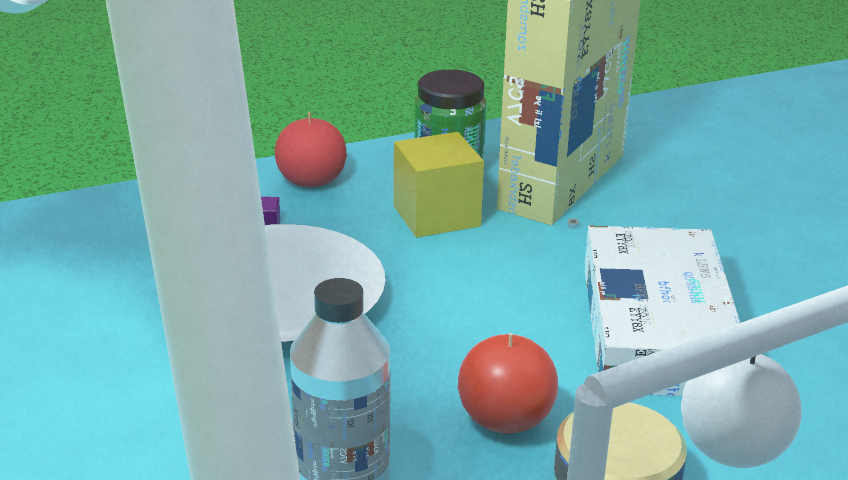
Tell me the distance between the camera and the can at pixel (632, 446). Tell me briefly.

Depth: 807 millimetres.

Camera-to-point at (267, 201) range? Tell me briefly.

Approximately 1096 millimetres.

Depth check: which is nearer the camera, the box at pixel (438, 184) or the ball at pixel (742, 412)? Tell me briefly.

Going with the ball.

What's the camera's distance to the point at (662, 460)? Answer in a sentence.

The point at (662, 460) sits about 796 millimetres away.

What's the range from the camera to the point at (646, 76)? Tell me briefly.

About 3347 millimetres from the camera.

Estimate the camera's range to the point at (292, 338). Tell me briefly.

Looks like 927 millimetres.

